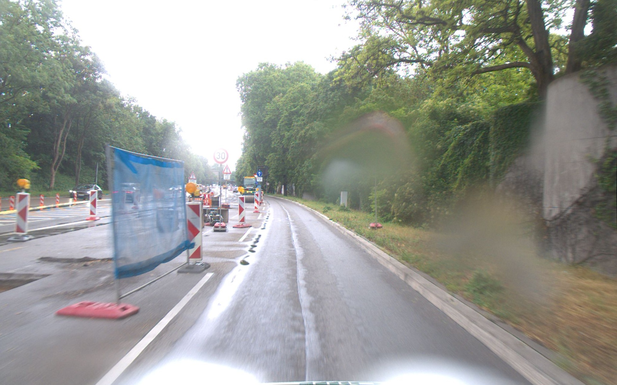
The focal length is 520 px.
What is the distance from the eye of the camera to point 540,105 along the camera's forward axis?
15695 millimetres

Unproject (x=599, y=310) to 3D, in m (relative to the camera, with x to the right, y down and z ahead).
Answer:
(3.30, 1.33, 5.98)

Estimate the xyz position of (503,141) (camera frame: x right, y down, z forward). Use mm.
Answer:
(6197, -1484, 16958)

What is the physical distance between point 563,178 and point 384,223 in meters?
10.1

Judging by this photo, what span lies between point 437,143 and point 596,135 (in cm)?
1170

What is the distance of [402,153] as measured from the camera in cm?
2484

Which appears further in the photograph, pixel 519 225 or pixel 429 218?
pixel 429 218

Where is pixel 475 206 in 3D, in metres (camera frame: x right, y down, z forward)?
(6.39, 0.65, 20.49)

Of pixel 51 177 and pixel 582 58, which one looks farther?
pixel 51 177

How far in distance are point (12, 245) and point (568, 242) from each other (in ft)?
44.2

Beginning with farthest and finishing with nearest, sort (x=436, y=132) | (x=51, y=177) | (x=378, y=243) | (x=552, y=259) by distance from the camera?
(x=51, y=177), (x=436, y=132), (x=378, y=243), (x=552, y=259)

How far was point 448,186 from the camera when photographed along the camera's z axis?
22.2m

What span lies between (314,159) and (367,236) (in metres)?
48.1

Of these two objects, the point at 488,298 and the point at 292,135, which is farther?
the point at 292,135

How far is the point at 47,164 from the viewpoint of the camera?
5703cm

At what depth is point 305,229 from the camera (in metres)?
20.3

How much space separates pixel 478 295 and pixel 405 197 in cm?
1619

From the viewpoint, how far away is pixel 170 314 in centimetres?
636

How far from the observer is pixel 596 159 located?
11364mm

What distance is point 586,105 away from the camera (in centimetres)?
1168

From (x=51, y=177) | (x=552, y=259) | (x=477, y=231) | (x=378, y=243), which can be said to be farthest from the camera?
(x=51, y=177)

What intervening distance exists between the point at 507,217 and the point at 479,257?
645 cm

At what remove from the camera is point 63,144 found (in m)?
59.7
